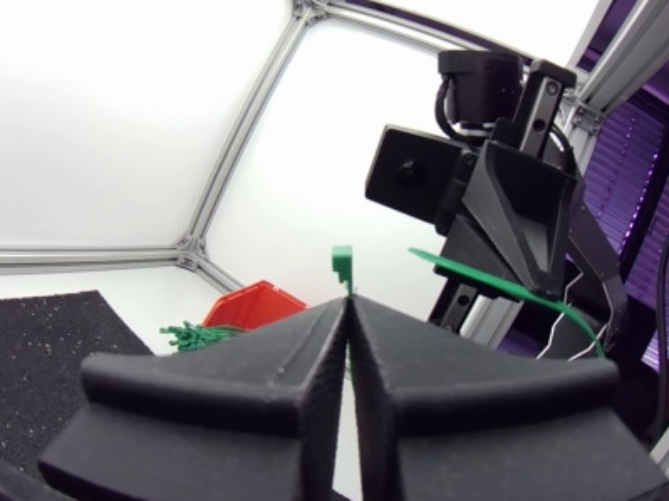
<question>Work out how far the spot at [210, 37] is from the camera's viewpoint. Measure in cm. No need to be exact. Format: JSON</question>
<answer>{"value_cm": 69}</answer>
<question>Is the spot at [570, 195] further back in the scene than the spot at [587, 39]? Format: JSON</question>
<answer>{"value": false}</answer>
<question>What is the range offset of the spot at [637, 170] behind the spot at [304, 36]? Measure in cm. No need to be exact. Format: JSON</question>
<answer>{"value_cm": 114}</answer>
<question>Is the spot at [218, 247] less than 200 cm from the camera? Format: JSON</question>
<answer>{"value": true}</answer>
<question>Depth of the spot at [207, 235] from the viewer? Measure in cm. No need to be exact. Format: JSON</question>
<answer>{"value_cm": 99}</answer>
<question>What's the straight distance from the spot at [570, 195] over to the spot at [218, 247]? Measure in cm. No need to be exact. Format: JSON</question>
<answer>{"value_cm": 93}</answer>
